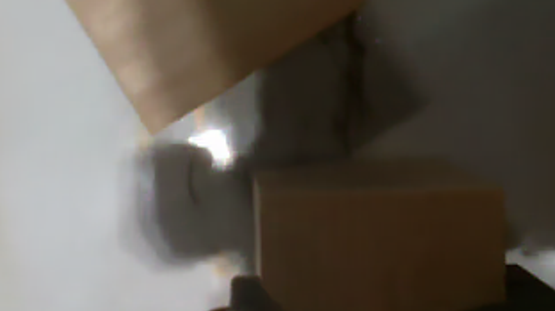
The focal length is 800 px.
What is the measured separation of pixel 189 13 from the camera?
0.607 feet

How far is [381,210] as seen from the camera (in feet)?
0.58

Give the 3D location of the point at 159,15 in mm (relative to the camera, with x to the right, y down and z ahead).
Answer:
(-28, -33, 185)

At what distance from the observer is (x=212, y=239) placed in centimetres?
25.4

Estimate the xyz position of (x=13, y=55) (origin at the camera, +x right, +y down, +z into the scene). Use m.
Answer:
(-0.081, -0.031, 0.242)

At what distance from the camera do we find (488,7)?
248 mm

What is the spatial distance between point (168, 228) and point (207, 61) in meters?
0.08

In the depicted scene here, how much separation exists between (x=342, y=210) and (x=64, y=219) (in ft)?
0.36

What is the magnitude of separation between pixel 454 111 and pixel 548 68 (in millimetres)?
31

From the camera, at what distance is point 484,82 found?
0.25m

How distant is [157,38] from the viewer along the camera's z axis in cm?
18.6

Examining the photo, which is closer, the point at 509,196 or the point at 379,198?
the point at 379,198

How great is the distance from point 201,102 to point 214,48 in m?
0.01

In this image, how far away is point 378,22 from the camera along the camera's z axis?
0.809ft

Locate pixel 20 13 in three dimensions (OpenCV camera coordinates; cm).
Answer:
(-7.9, -4.3, 24.1)

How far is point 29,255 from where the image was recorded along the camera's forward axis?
0.25 meters

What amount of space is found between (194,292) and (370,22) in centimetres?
10.1

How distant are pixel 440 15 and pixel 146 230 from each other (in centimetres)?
11.3

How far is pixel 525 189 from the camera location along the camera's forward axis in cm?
25.6

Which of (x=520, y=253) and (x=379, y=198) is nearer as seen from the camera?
(x=379, y=198)

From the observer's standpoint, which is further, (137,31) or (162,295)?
(162,295)
